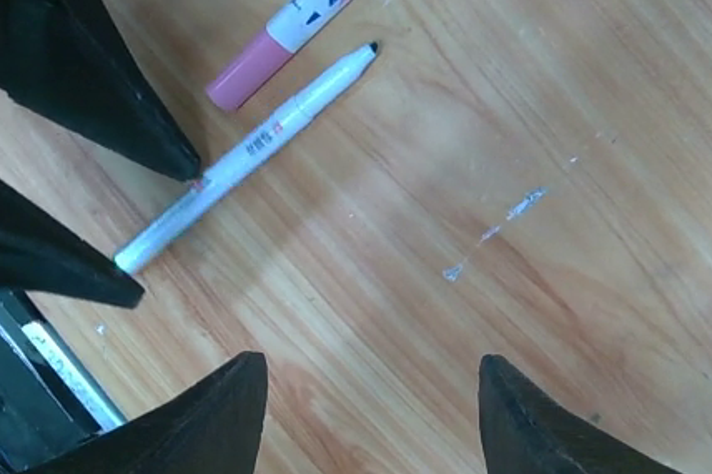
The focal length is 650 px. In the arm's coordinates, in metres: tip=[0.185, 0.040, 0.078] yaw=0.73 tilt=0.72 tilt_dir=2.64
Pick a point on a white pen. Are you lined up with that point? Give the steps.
White pen: at (293, 117)
Where the gripper would land if lowered straight down: (437, 309)
Gap right in the image ~ -0.048 m
Gap up in the image ~ 0.062 m
Image right, in the arm's axes = (cos(yaw), sin(yaw)) = (cos(0.73), sin(0.73)) = (0.745, 0.667)
Image up, in the arm's axes = (-sin(yaw), cos(yaw)) = (-0.667, 0.745)
Move = gap right * image right + gap up * image up = -0.048 * (0.745, 0.667) + 0.062 * (-0.667, 0.745) = (-0.077, 0.014) m
Goal = tip + move = (0.185, 0.040) + (-0.077, 0.014) = (0.108, 0.054) m
Length of the move = sqrt((-0.077)**2 + 0.014**2) = 0.078 m
Lined up (within 0.02 m)? 0.078 >= 0.02, so no
